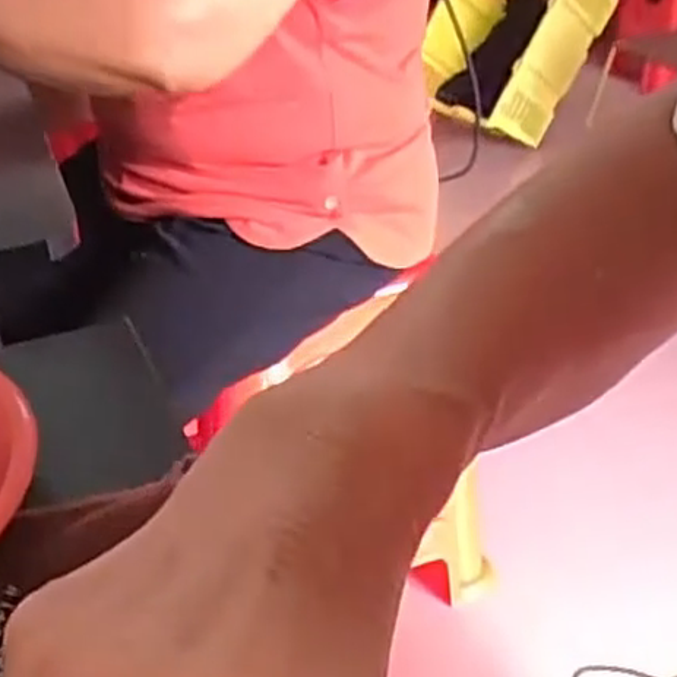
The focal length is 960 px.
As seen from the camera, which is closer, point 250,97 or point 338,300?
point 250,97

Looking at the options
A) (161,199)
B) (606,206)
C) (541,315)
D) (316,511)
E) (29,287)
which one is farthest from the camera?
(161,199)

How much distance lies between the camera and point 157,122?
91.2cm

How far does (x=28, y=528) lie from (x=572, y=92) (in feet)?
7.98

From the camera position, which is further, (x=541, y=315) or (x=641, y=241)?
(x=641, y=241)

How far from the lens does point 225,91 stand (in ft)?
2.82

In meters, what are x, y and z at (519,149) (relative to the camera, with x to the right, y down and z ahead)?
(0.435, -0.463, 2.475)

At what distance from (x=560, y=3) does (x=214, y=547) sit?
93.97 inches

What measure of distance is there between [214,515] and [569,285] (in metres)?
0.14

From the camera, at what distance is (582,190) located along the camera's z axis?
0.33 metres

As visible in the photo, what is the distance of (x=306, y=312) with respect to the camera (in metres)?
0.94

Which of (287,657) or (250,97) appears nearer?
(287,657)

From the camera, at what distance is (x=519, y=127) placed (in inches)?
97.29

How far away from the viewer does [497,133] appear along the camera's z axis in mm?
2423

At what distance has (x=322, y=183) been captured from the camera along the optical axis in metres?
0.92

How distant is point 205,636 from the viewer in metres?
0.18

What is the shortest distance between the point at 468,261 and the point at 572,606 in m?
0.74

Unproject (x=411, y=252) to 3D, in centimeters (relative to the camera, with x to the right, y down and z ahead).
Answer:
(7.0, -8.6, 99.3)

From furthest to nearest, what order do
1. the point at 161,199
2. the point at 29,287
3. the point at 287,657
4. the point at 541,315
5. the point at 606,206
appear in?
the point at 161,199, the point at 29,287, the point at 606,206, the point at 541,315, the point at 287,657

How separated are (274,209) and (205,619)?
739 mm

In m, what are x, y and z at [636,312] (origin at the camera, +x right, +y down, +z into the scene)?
(0.096, -0.008, 0.333)

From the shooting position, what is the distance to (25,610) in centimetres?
20.7

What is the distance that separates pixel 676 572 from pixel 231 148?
0.58 meters
